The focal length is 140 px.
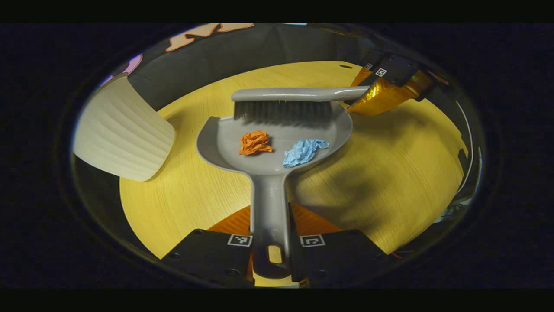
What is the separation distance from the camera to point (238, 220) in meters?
0.100

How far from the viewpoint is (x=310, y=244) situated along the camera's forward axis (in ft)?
0.205

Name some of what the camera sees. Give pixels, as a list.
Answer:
- yellow bench (389,173)
- blue paper wad (304,151)
- orange paper wad (255,142)
- grey dustpan (277,151)

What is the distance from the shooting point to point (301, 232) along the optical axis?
0.083 metres

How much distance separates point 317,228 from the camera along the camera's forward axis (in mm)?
88

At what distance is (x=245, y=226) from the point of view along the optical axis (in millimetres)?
93

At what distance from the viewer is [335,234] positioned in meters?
0.069

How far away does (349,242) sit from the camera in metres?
0.058

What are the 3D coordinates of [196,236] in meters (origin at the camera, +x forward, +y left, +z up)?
(0.063, 0.052, -0.058)

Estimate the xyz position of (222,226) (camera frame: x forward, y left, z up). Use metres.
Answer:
(0.089, 0.042, -0.061)

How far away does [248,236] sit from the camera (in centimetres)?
7.3
